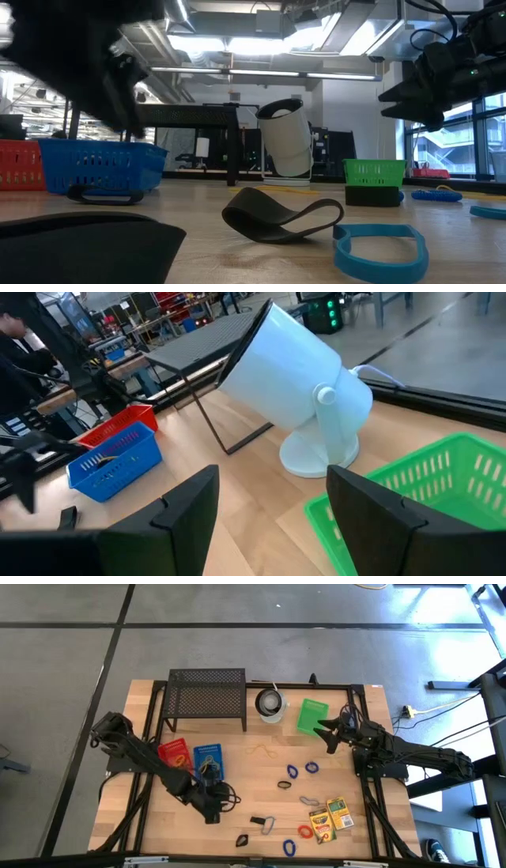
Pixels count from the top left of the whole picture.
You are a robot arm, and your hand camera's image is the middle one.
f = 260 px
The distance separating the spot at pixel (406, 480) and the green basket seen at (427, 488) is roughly 1.1 in.
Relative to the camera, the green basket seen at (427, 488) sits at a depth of 8.9 in.
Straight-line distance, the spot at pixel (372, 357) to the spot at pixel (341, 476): 98.4 in.
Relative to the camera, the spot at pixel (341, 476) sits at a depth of 3.7 in.
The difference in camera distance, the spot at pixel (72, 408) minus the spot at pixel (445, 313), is -28.4 in.
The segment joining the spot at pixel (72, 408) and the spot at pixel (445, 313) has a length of 133.4 in.
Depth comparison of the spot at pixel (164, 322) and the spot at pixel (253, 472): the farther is the spot at pixel (164, 322).
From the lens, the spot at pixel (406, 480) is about 8.6 in away.
